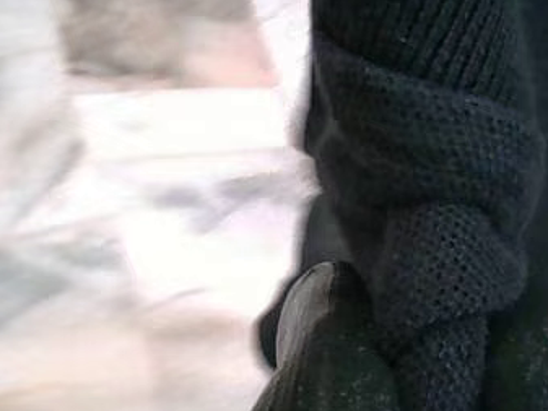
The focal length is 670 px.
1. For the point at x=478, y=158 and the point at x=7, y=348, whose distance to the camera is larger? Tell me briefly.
The point at x=7, y=348, I'd say.
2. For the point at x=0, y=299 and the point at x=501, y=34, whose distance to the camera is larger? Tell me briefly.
The point at x=0, y=299, I'd say.
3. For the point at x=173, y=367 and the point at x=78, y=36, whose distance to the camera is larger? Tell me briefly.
The point at x=78, y=36, I'd say.
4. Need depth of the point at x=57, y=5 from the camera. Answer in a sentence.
The camera is 1.138 meters from the point at x=57, y=5.
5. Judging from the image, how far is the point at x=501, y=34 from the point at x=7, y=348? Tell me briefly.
Roughly 0.936 meters in a straight line.
